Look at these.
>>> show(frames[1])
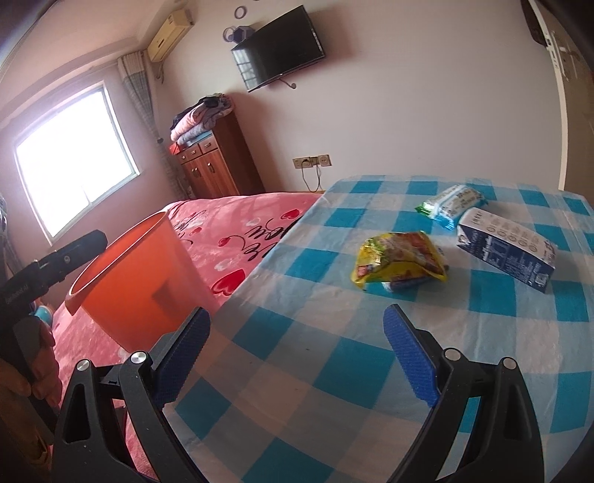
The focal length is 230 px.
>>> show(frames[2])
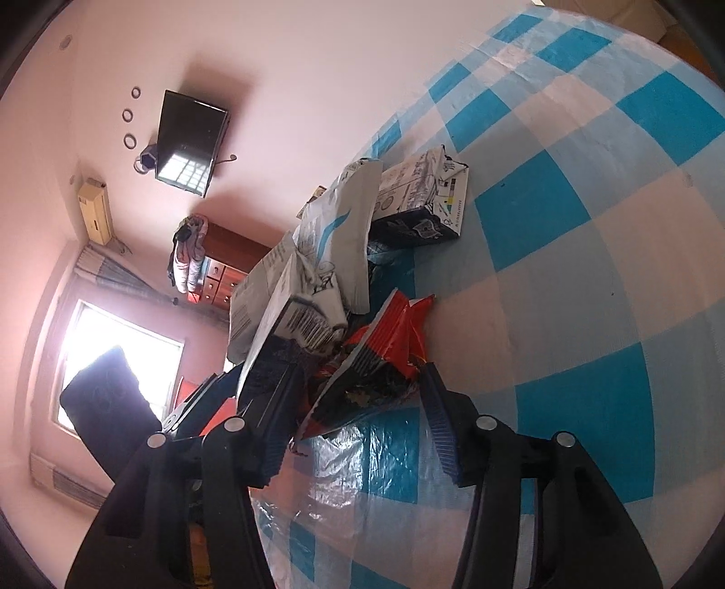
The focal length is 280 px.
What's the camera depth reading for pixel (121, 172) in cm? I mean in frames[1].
199.6
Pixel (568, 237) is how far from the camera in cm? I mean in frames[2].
10.4
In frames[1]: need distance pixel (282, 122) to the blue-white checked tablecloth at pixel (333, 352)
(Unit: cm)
178.2
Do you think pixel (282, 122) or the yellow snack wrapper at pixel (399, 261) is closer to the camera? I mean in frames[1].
yellow snack wrapper at pixel (399, 261)
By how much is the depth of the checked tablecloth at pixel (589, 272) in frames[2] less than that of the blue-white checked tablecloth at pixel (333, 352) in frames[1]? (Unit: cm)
10.2
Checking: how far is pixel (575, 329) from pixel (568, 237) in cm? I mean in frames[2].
4.4
